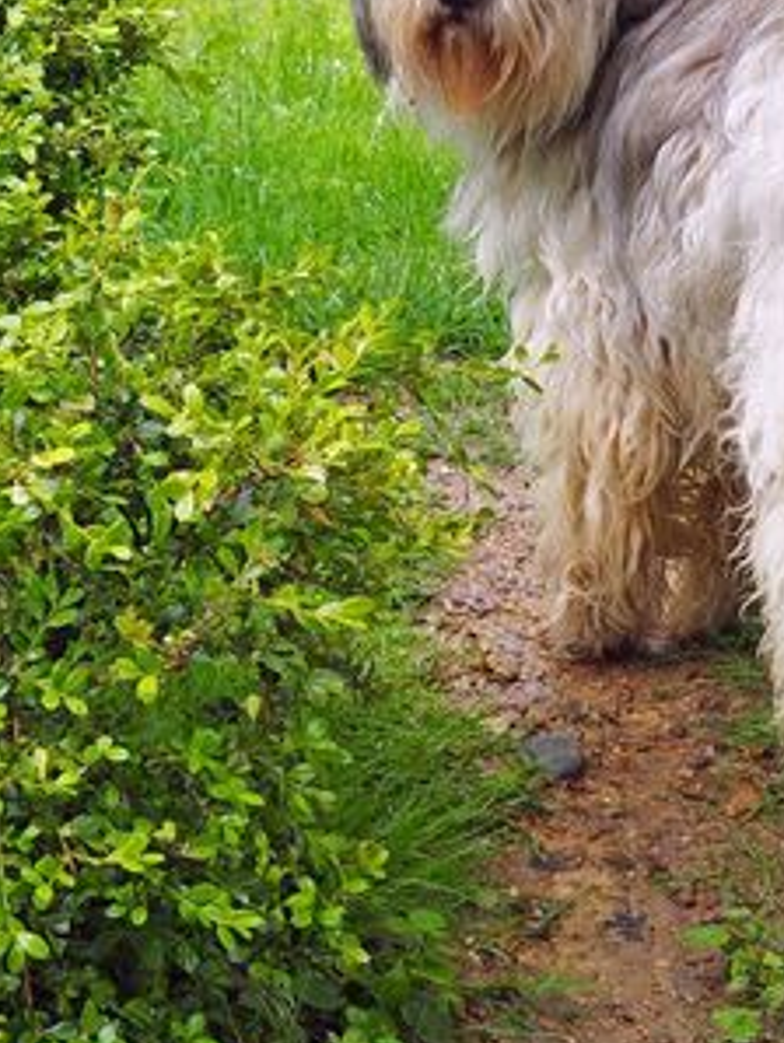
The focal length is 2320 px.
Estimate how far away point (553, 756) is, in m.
4.188
